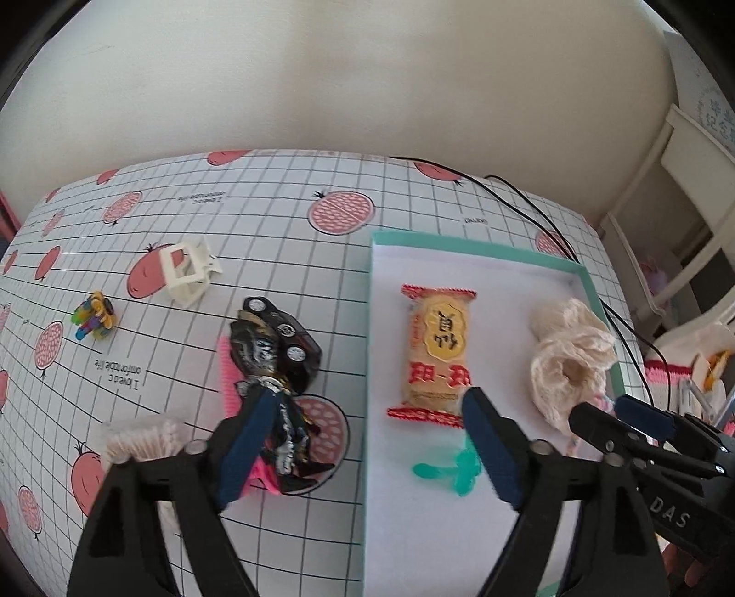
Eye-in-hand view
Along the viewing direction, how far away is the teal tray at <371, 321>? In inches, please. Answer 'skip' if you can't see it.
7.6 inches.
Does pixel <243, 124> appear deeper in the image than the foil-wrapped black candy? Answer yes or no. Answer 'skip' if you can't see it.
Yes.
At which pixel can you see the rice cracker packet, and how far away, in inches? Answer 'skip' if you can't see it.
<437, 348>, 6.8 inches
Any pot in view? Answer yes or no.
No.
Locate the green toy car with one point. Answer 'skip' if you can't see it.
skip
